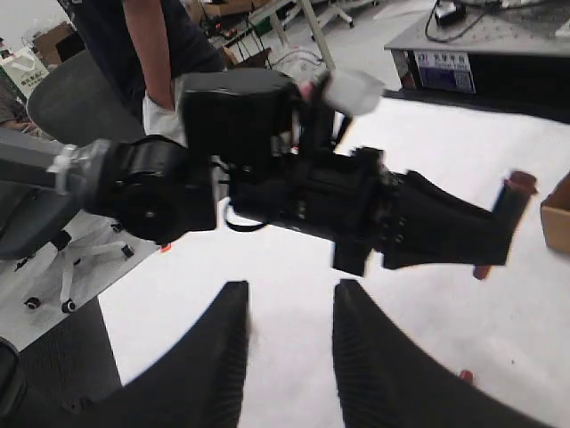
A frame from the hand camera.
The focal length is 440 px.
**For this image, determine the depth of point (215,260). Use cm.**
62.5

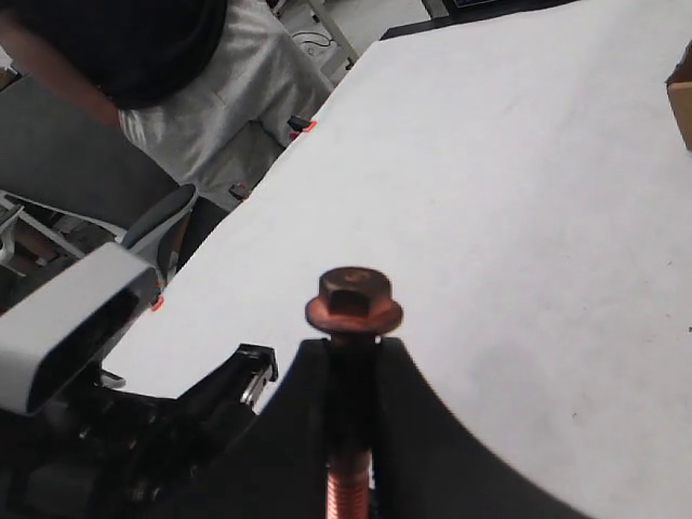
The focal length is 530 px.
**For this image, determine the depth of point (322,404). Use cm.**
9.7

